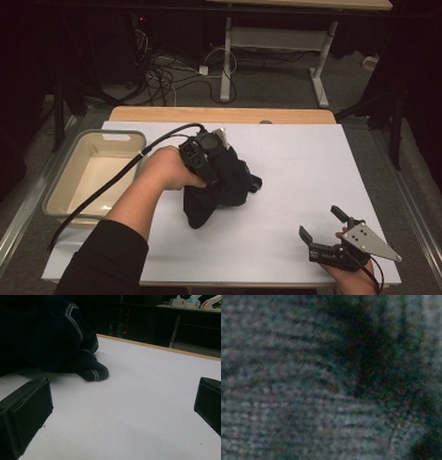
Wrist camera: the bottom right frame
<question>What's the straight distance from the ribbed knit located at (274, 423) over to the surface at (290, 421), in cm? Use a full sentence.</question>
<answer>distance from the ribbed knit located at (274, 423) to the surface at (290, 421) is roughly 0.3 centimetres</answer>
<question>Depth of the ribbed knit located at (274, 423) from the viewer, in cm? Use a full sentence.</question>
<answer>The ribbed knit located at (274, 423) has a depth from the camera of 6.4 centimetres.</answer>
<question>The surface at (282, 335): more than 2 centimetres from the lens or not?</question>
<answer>yes</answer>
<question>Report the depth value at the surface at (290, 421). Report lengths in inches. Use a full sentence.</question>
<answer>The estimated depth of the surface at (290, 421) from the camera is 2.6 inches.</answer>
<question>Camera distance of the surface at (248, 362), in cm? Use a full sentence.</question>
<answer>From where the picture was taken, the surface at (248, 362) is about 6.1 centimetres away.</answer>
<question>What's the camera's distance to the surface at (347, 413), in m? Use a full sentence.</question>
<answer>The distance between the lens and the surface at (347, 413) is 0.068 metres.</answer>
